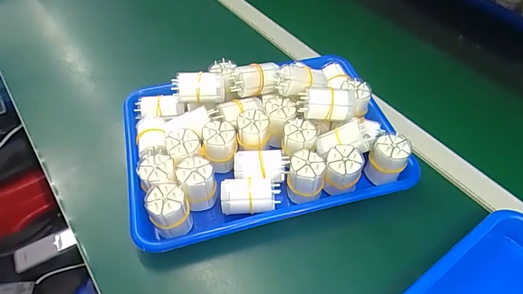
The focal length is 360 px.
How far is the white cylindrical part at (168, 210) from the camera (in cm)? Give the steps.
Edges: (159, 183), (179, 236)
True size: about 5.7 cm
Size in pixels = sqrt((179 - 159)^2 + (236 - 183)^2) = 57 px
Depth = focal length * true size / size in pixels = 360 * 5.7 / 57 = 36.0 cm
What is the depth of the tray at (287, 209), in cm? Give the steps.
Edges: (129, 229), (414, 157)
True size: about 35.8 cm
Size in pixels = sqrt((414 - 129)^2 + (229 - 157)^2) = 294 px
Depth = focal length * true size / size in pixels = 360 * 35.8 / 294 = 43.8 cm
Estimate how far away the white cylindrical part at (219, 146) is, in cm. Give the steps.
Edges: (217, 120), (221, 173)
True size: about 6.3 cm
Size in pixels = sqrt((221 - 217)^2 + (173 - 120)^2) = 53 px
Depth = focal length * true size / size in pixels = 360 * 6.3 / 53 = 42.8 cm
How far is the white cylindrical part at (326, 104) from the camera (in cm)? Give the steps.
Edges: (298, 102), (355, 107)
True size: about 6.9 cm
Size in pixels = sqrt((355 - 298)^2 + (107 - 102)^2) = 57 px
Depth = focal length * true size / size in pixels = 360 * 6.9 / 57 = 43.6 cm
